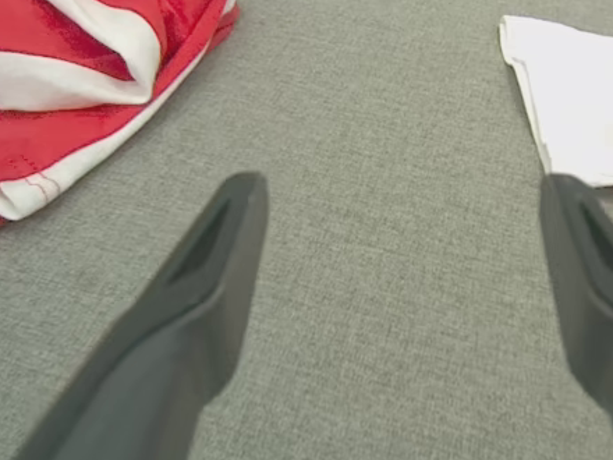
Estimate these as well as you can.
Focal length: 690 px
i need the depth for the surface at (486, 363)
The distance between the lens and the surface at (486, 363) is 20.4 centimetres.

Find the real distance, not the image one, between the surface at (315, 35) and the surface at (85, 326).
The straight-line distance between the surface at (315, 35) and the surface at (85, 326) is 18.2 centimetres.

distance from camera to the surface at (110, 74)?
The camera is separated from the surface at (110, 74) by 26.8 centimetres.

i need the depth for the surface at (315, 35)
The scene depth at the surface at (315, 35) is 32.8 centimetres.

